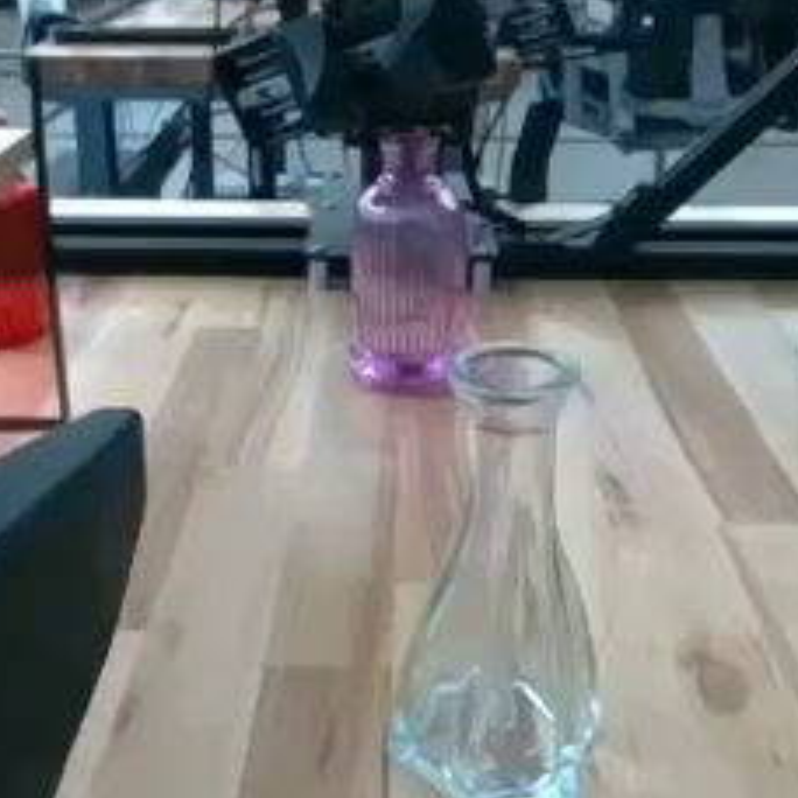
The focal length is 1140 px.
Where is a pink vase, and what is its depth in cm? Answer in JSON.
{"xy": [407, 239], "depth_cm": 57.6}
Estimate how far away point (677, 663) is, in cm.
38.7
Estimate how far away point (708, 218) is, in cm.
81.3
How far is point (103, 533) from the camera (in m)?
0.097
